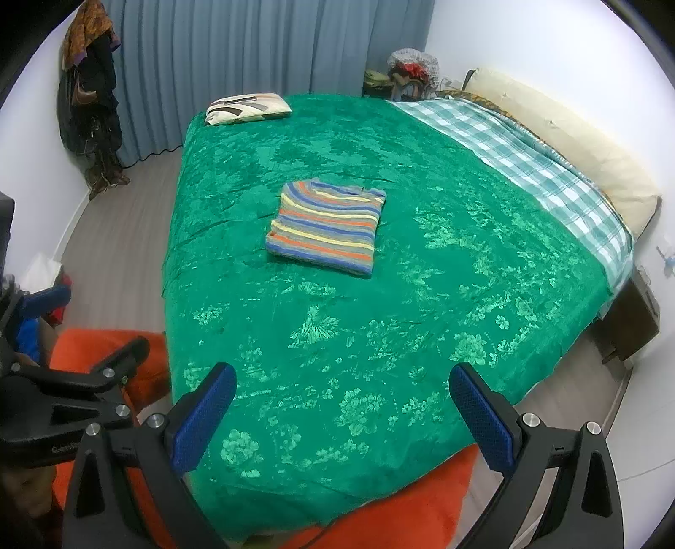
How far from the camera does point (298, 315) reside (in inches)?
15.09

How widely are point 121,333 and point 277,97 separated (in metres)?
1.24

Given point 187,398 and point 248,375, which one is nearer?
point 187,398

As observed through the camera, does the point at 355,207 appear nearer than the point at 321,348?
No

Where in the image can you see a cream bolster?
[561, 139]

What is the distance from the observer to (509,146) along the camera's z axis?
108.6 cm

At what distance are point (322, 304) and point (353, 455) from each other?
226 mm

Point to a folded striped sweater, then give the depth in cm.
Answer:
(327,226), 48.9 cm

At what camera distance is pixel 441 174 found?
2.495 ft

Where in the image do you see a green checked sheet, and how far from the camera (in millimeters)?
[527, 156], 1027 millimeters

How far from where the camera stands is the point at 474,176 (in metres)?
0.81

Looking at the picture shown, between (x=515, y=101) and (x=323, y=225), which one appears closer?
(x=323, y=225)

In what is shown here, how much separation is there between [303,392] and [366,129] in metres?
1.03

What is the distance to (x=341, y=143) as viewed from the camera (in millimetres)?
806

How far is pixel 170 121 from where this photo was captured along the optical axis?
5.150 ft

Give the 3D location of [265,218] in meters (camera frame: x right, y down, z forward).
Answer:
(-0.158, -0.147, 0.515)

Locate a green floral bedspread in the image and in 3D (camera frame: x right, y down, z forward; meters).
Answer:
[380,338], at (0.057, 0.071, 0.370)

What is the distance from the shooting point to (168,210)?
1.28 meters

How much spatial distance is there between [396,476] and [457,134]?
5.088 ft

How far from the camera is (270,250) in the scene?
17.22 inches

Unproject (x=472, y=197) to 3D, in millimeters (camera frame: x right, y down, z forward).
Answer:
(405, -284, 696)
